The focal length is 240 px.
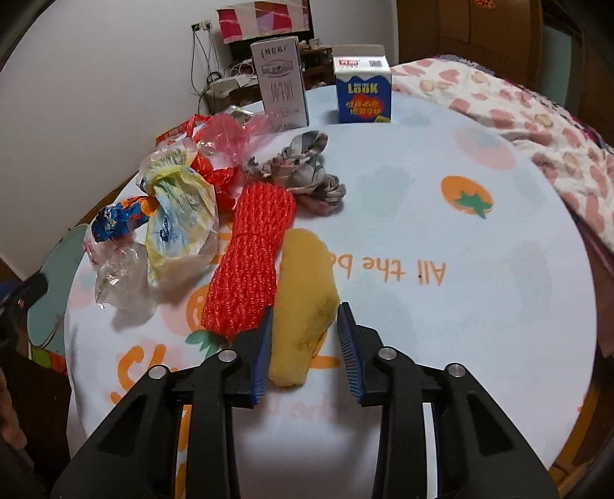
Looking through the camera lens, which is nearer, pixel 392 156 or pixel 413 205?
pixel 413 205

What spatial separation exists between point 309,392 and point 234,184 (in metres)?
0.168

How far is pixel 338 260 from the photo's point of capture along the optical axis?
157 mm

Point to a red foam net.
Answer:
(250, 261)

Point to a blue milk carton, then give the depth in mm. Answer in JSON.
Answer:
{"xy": [363, 96], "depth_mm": 250}

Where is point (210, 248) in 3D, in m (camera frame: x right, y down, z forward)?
(-0.064, -0.002, 0.154)

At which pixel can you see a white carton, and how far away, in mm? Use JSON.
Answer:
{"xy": [282, 85], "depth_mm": 243}

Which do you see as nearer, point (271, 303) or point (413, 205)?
point (271, 303)

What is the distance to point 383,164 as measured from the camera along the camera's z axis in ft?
0.704

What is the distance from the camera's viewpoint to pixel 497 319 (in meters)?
0.108

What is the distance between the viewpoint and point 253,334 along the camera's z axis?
0.093 metres

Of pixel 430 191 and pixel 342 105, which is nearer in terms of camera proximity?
pixel 430 191

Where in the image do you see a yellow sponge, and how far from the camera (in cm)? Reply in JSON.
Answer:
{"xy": [307, 292], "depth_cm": 11.7}

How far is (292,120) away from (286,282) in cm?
25.1

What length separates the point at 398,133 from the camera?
0.813ft

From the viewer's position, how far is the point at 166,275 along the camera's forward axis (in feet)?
0.447

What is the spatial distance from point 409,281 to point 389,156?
5.69 inches

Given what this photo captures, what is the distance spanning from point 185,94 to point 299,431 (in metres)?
2.168

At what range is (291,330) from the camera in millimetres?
108

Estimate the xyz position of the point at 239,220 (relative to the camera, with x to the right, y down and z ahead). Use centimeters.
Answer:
(-4.4, -2.2, 15.9)

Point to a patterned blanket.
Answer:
(537, 134)

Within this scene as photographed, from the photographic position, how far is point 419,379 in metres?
0.062
